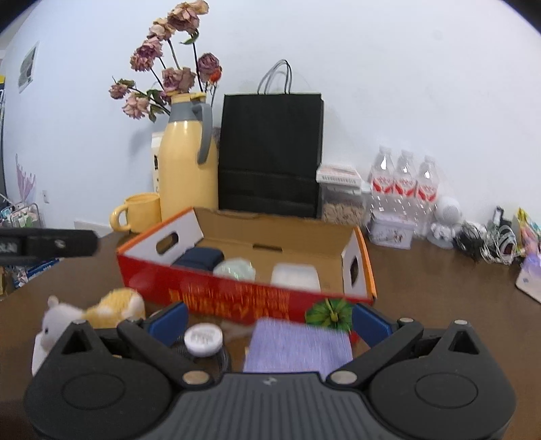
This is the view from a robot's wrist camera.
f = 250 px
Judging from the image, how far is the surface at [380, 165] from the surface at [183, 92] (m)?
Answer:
0.523 metres
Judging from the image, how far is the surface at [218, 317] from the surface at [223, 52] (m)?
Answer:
0.738 metres
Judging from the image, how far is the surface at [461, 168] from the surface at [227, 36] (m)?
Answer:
0.790 metres
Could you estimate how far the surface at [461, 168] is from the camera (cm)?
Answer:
53.3 centimetres
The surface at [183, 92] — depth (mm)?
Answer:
488 millimetres
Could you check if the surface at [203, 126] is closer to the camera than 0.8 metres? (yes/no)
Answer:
Yes
